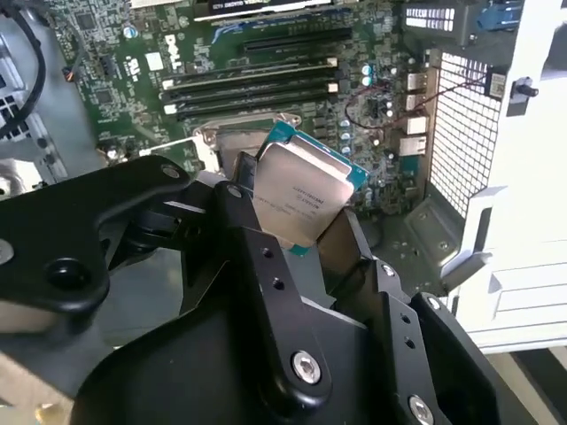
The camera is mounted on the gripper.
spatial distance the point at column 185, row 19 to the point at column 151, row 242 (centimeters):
25.2
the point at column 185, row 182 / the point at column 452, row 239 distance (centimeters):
22.6
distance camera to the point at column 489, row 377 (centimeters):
8.9
